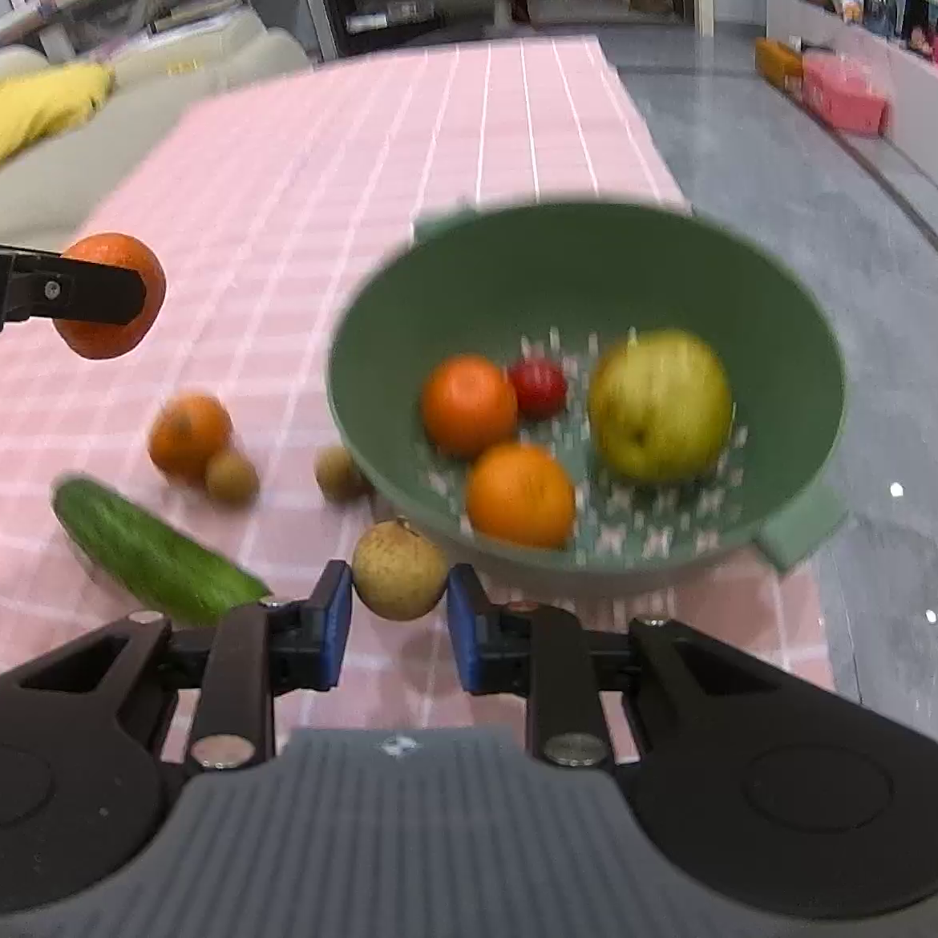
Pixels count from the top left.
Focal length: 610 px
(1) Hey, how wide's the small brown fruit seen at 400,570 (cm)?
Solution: Approx. 2.4cm
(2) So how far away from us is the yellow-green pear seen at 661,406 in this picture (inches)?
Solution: Approx. 8.4in
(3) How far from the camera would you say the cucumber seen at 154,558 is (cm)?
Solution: Approx. 23.6cm
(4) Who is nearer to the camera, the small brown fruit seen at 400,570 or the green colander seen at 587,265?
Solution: The small brown fruit
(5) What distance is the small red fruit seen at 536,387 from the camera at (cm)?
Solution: Approx. 27.7cm
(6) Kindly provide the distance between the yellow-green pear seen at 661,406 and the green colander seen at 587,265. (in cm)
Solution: Approx. 10.5cm
